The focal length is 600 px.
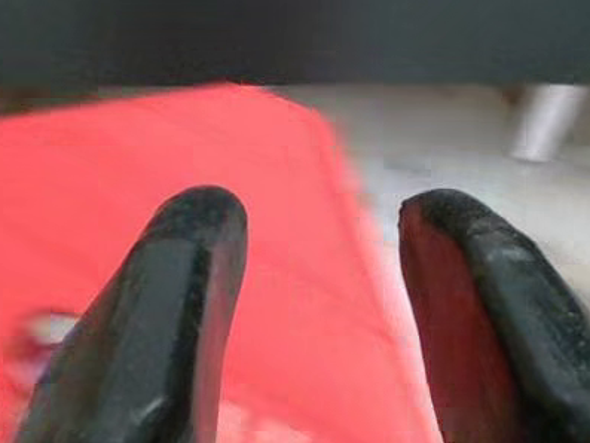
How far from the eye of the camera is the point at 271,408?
201 mm

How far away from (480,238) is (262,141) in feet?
0.746

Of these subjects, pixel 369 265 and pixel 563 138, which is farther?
pixel 563 138

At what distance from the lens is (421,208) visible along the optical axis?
0.297 ft

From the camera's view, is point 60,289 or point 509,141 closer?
point 60,289

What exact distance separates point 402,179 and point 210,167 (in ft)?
2.047

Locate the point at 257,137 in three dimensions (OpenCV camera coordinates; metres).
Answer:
(-0.019, -0.041, 0.296)

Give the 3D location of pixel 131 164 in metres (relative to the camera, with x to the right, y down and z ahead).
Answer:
(-0.078, -0.027, 0.284)

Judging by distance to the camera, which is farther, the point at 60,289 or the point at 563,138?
the point at 563,138

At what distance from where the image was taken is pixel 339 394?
20.5 cm

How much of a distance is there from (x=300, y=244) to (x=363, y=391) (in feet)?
0.226

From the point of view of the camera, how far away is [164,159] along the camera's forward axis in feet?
0.937

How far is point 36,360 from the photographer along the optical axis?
0.215m

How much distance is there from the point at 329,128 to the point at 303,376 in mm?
136

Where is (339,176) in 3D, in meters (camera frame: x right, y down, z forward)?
(0.020, -0.021, 0.278)

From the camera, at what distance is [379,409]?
0.660 feet

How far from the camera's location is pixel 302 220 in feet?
0.851

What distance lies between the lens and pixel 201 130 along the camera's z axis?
11.78 inches

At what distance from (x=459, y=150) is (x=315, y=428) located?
0.767 meters

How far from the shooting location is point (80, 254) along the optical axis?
24.8 cm

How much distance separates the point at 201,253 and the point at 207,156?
221 mm
